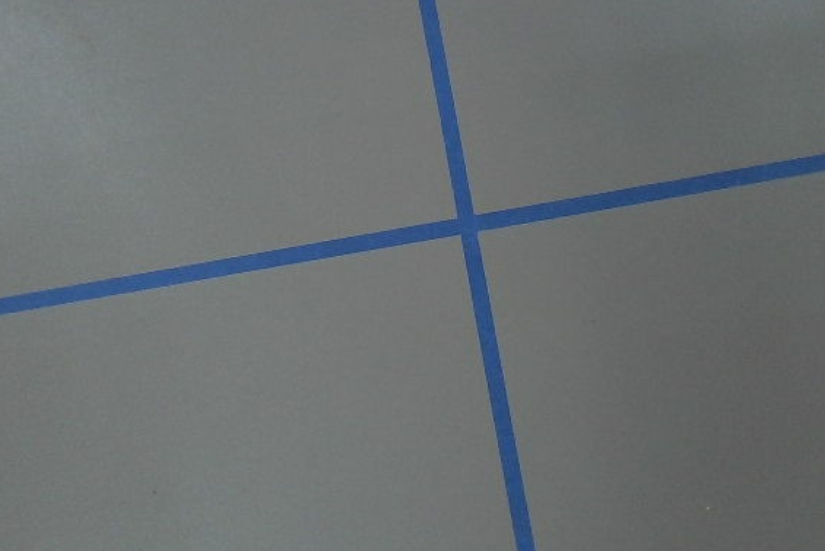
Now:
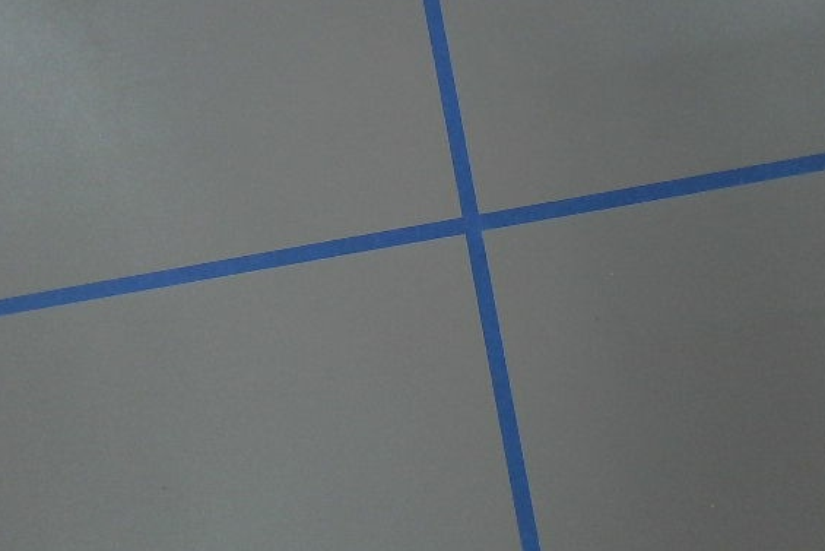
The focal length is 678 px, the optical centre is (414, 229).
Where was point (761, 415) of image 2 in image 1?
[756, 417]
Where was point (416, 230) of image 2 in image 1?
[411, 231]
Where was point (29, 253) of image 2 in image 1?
[17, 253]
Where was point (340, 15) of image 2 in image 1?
[335, 12]
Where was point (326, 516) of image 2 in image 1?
[320, 520]
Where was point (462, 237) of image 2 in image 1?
[457, 238]
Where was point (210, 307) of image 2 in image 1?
[202, 309]
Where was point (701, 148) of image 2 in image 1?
[698, 149]
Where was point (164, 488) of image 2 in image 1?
[155, 492]
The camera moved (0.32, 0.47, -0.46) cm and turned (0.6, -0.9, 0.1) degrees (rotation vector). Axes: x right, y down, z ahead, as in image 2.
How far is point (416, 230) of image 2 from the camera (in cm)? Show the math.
In image 1: (411, 231)
Lens distortion: small
Without the rotation = (411, 231) rotated by (-0.6, 0.9, -0.1) degrees = (422, 238)
Disparity in y = 238 - 230 = 8 px, too small to triangulate
Estimated depth ≈ 41.6 cm
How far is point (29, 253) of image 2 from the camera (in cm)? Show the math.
In image 1: (17, 253)
Lens distortion: small
Without the rotation = (17, 253) rotated by (-0.6, 0.9, -0.1) degrees = (31, 261)
Disparity in y = 261 - 253 = 8 px, too small to triangulate
Estimated depth ≈ 43.0 cm
